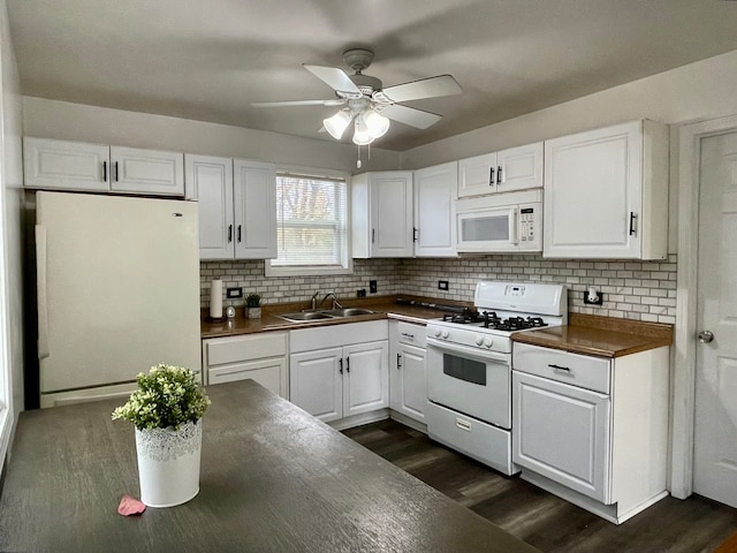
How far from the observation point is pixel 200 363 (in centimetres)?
300

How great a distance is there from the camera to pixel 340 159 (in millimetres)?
4398

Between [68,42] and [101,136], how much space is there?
3.67 feet

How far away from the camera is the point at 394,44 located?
229 cm

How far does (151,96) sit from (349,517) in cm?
298

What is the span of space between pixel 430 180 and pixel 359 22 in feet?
6.55

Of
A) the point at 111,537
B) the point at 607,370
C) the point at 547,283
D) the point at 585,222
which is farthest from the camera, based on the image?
the point at 547,283

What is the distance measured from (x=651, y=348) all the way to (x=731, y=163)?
1102 millimetres

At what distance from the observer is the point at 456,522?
1.02m

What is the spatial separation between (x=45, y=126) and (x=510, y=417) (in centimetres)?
356

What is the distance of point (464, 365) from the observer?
3.18 m

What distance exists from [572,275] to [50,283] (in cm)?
319

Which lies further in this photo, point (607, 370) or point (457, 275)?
point (457, 275)

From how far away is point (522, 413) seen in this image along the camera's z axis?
2.84 m

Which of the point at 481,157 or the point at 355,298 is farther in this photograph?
the point at 355,298

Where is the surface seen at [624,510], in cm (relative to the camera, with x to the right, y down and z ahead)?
(137, 126, 250)

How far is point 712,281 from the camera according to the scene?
2.65m

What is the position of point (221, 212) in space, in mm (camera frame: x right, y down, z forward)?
(-1086, -473, 3455)

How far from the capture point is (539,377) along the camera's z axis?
107 inches

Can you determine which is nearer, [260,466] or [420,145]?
[260,466]

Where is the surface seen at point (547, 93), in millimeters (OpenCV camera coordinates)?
(1170, -1193, 3053)

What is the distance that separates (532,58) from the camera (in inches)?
98.0

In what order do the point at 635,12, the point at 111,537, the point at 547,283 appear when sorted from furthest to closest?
the point at 547,283, the point at 635,12, the point at 111,537
